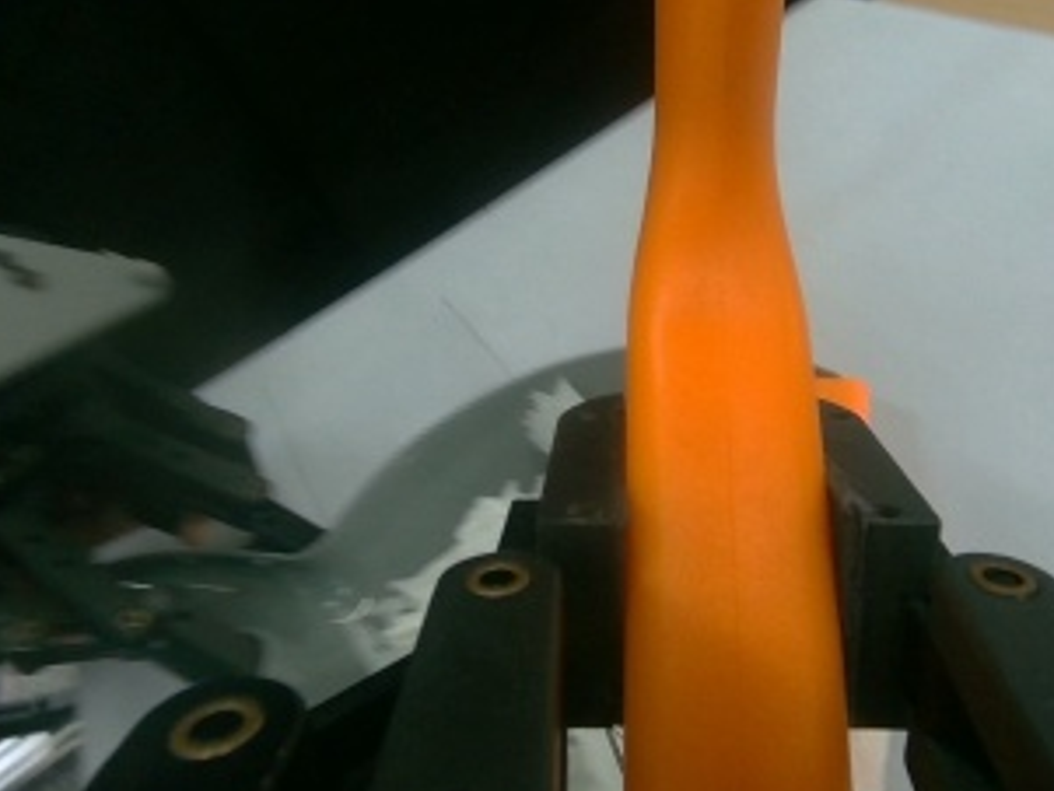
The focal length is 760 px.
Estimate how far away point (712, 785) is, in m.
0.071
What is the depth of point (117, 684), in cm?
27.0
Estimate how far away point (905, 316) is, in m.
0.270
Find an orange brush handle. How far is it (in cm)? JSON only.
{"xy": [737, 722], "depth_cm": 7.3}
